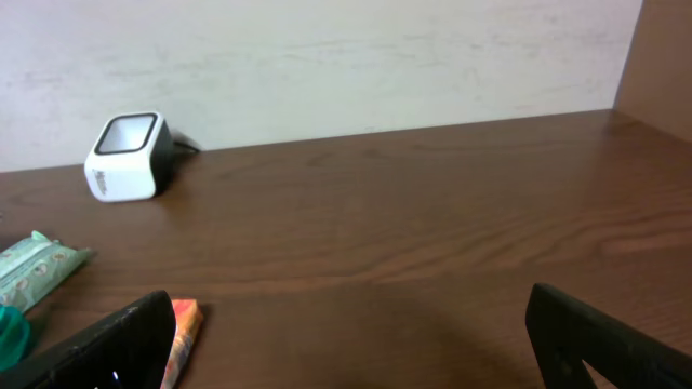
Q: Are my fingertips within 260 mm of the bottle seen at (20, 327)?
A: no
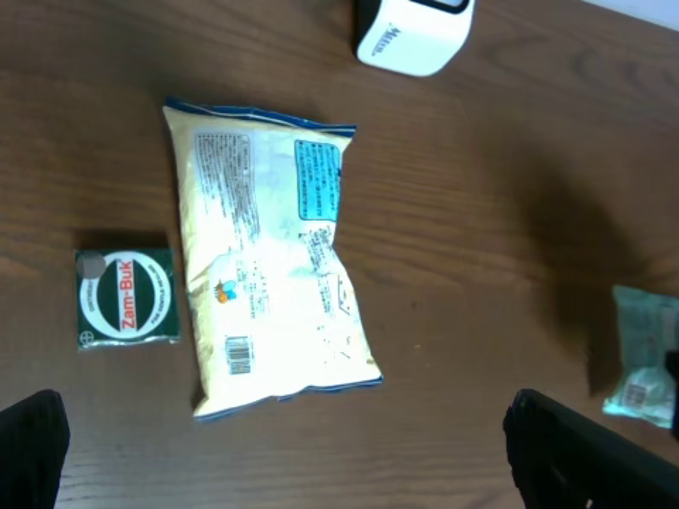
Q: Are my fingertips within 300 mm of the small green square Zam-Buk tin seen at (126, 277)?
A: yes
